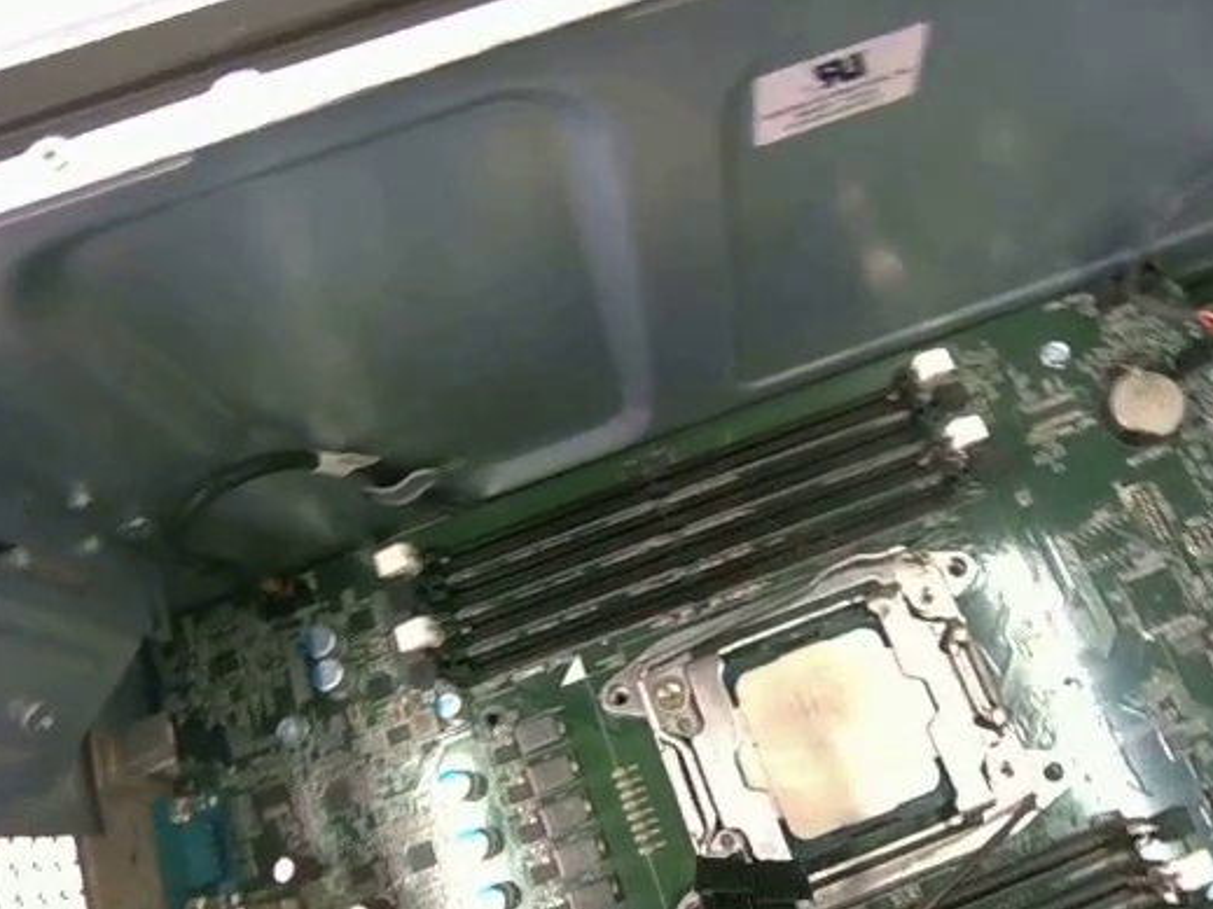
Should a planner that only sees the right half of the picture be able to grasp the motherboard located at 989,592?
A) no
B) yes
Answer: B) yes
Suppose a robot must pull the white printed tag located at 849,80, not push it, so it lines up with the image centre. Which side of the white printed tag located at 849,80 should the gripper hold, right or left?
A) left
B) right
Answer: A) left
